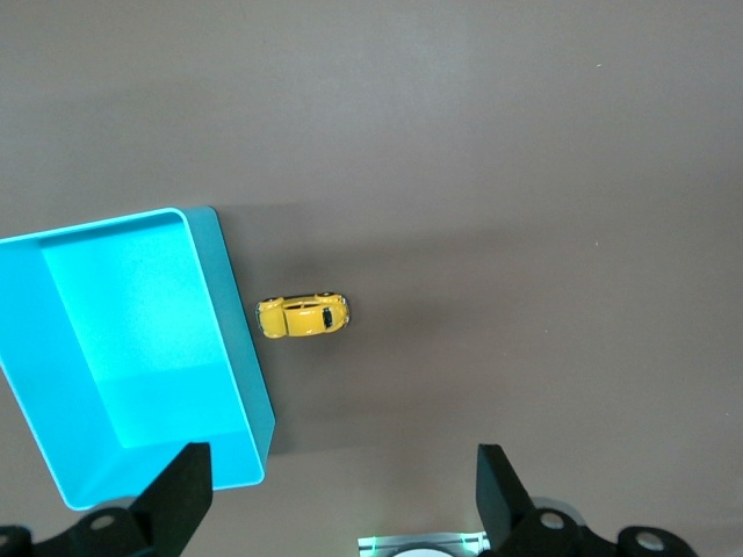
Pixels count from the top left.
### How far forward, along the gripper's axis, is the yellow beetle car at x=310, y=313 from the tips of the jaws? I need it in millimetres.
around 349 mm

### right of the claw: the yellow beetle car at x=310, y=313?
no

